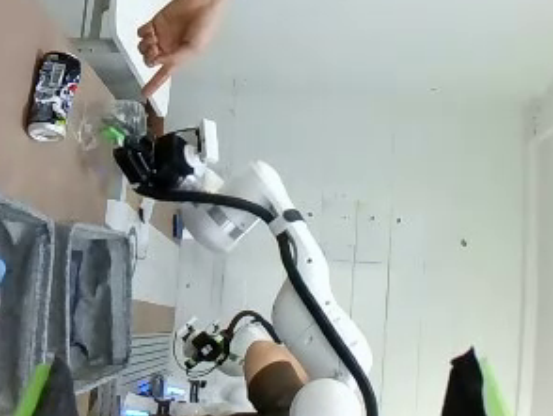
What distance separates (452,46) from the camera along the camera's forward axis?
336.2 cm

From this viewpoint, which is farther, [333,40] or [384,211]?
[384,211]

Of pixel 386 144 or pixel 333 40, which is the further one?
pixel 386 144

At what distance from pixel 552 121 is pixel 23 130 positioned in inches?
134.42

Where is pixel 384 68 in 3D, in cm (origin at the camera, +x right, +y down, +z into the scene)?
(60.5, -76.6, 370.4)

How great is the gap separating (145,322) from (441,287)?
1.977 metres

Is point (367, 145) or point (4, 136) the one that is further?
point (367, 145)

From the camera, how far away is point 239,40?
351.5 cm

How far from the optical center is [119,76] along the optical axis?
4.731 ft

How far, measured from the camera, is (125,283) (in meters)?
1.078

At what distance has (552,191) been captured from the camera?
357.8 cm

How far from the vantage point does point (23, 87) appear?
2.600 ft

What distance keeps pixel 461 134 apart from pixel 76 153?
3246mm

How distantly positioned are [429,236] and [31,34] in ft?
10.726

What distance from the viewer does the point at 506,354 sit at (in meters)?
3.689

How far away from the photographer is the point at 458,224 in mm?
3837

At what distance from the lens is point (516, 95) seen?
12.529 ft

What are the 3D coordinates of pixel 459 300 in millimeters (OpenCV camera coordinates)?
(1041, 520, 3757)

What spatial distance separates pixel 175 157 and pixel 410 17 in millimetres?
2376

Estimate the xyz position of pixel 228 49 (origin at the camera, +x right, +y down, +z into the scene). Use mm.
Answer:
(-254, -857, 3636)

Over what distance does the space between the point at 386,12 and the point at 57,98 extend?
2.576 meters

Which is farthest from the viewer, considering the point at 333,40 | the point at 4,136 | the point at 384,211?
the point at 384,211

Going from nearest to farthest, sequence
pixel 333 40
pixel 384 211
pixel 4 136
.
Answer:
pixel 4 136 → pixel 333 40 → pixel 384 211
